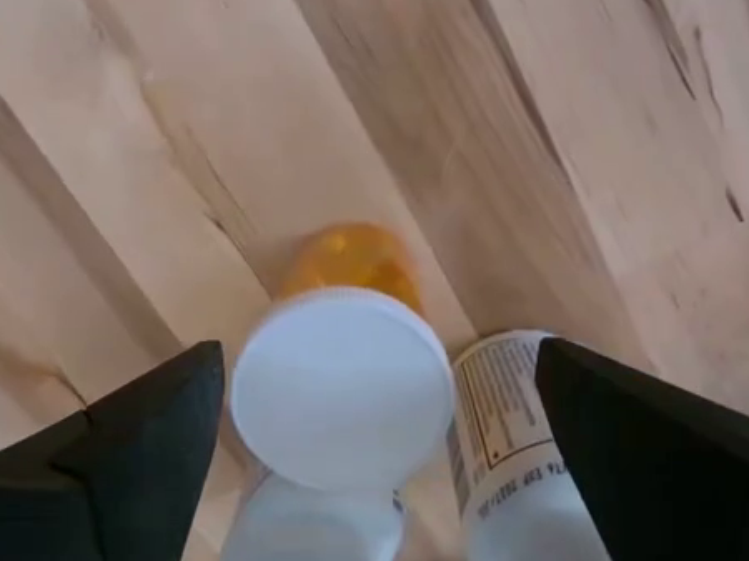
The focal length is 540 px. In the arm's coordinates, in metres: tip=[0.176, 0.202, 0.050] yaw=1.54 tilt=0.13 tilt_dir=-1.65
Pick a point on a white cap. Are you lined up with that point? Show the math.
White cap: pixel (343, 402)
Spot straight below the gripper: (388, 360)
Gap right in the picture ≈ -0.008 m
Gap up in the picture ≈ -0.004 m
Picture right, in the arm's axes = (cos(yaw), sin(yaw)) = (cos(1.54), sin(1.54)) = (0.031, 1.000)
Picture up, in the arm's axes = (-sin(yaw), cos(yaw)) = (-1.000, 0.031)
Move = gap right × picture right + gap up × picture up = -0.008 × (0.031, 1.000) + (-0.004) × (-1.000, 0.031) = (0.004, -0.008) m
Target = tip + move = (0.176, 0.202) + (0.004, -0.008) = (0.180, 0.194) m
Length of the move = √(0.004² + (-0.008)²) = 0.009 m
Lined up (within 0.02 m)? 0.009 < 0.02, so yes
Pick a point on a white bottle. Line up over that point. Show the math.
White bottle: pixel (528, 523)
Spot straight below the gripper: (388, 360)
Gap right in the picture ≈ 0.030 m
Gap up in the picture ≈ -0.033 m
Picture right, in the arm's axes = (cos(yaw), sin(yaw)) = (cos(1.54), sin(1.54)) = (0.031, 1.000)
Picture up, in the arm's axes = (-sin(yaw), cos(yaw)) = (-1.000, 0.031)
Move = gap right × picture right + gap up × picture up = 0.030 × (0.031, 1.000) + (-0.033) × (-1.000, 0.031) = (0.034, 0.029) m
Target = tip + move = (0.176, 0.202) + (0.034, 0.029) = (0.210, 0.231) m
Length of the move = √(0.034² + 0.029²) = 0.045 m
Lined up before moving (within 0.02 m)? 0.045 ≥ 0.02, so no
